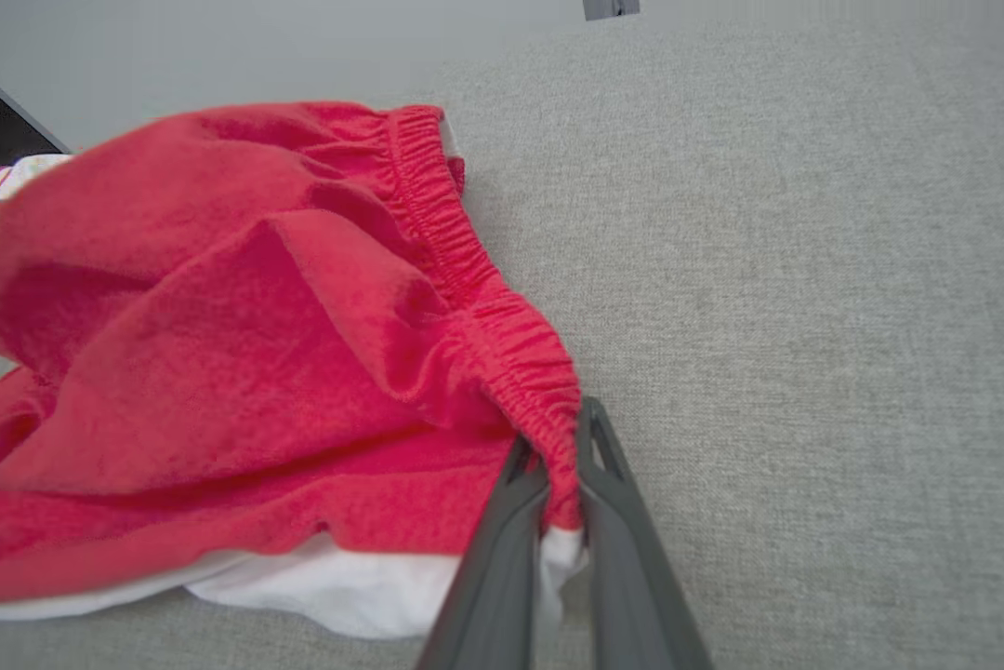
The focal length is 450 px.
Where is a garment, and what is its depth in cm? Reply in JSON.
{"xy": [280, 384], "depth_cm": 11.5}
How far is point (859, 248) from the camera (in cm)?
13.9
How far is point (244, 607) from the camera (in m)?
0.116
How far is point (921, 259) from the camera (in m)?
0.132
